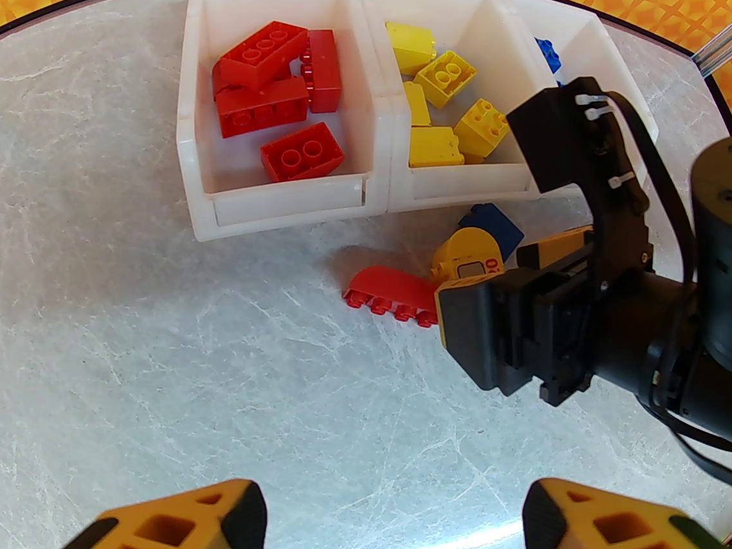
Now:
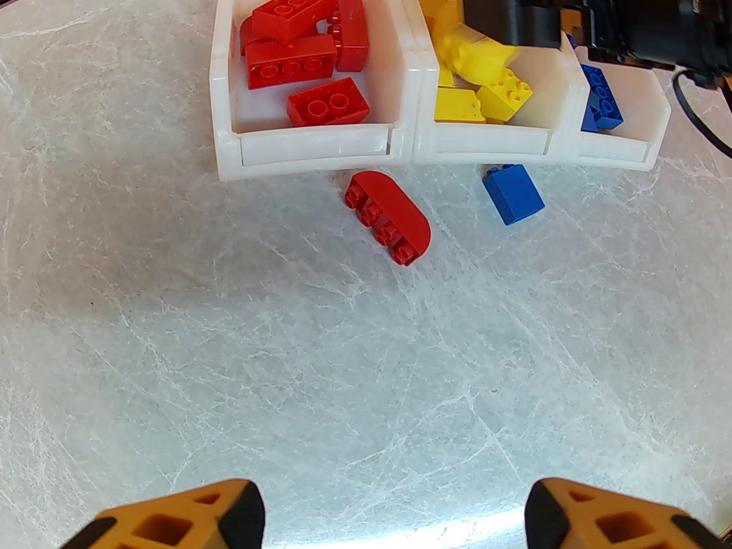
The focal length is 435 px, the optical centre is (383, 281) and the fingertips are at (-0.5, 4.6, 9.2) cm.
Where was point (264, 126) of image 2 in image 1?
[237, 182]
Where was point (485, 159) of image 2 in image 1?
[464, 201]
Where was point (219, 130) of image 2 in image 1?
[190, 193]
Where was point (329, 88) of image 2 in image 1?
[302, 135]
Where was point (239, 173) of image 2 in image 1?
[215, 233]
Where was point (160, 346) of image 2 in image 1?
[152, 403]
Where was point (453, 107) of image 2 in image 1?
[430, 148]
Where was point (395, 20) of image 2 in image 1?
[365, 62]
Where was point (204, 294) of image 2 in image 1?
[191, 352]
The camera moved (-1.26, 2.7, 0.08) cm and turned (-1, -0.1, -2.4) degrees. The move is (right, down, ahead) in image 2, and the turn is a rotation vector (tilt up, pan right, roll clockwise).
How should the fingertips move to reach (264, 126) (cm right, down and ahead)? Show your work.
Same point in image 1: (237, 182)
Lens distortion: too large to triangulate
Estimated depth ~ 28.0 cm
Right of the camera ~ -8.4 cm
Down from the camera ~ -10.8 cm
From the fingertips = (right, down, depth) - fingertips = (-8.4, -10.8, 28.0) - (-0.5, 4.6, 9.2) = (-7.9, -15.4, 18.8) cm
Between the fingers? no
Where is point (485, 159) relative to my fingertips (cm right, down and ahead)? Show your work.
Same point in image 1: (464, 201)
Lens distortion: too large to triangulate
Estimated depth ~ 28.3 cm
Right of the camera ~ 7.0 cm
Down from the camera ~ -8.4 cm
From the fingertips = (right, down, depth) - fingertips = (7.0, -8.4, 28.3) - (-0.5, 4.6, 9.2) = (7.5, -13.0, 19.1) cm
Between the fingers? no
